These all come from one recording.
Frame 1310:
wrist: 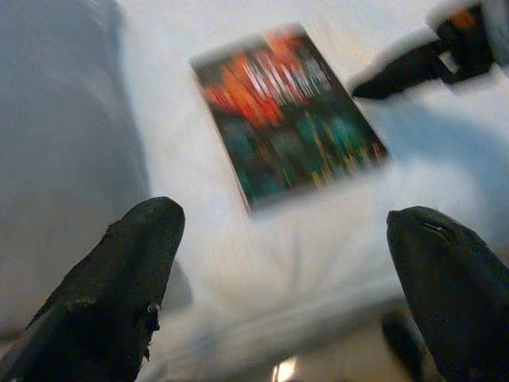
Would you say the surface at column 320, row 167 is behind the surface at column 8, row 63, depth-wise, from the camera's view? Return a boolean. True
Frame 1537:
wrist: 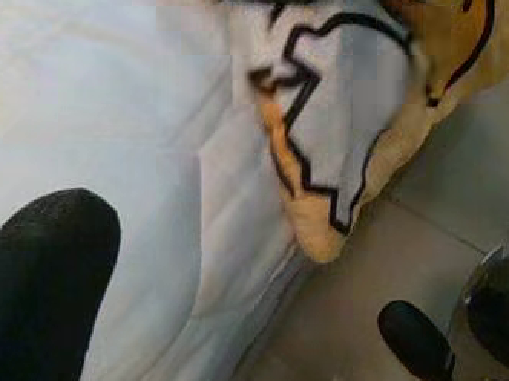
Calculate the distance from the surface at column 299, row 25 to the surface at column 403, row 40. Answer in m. ~0.06m.
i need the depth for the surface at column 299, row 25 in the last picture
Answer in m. ~0.30m.
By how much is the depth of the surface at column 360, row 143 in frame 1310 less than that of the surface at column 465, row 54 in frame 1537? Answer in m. 0.09m.
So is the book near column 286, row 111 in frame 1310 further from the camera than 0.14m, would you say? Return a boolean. True
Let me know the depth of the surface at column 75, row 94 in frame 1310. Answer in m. ~0.21m.
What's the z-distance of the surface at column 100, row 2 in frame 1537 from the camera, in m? ~0.29m.
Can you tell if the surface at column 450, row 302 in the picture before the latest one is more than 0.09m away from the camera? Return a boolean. False
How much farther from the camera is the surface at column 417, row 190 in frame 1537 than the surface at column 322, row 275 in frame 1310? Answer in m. 0.60m.
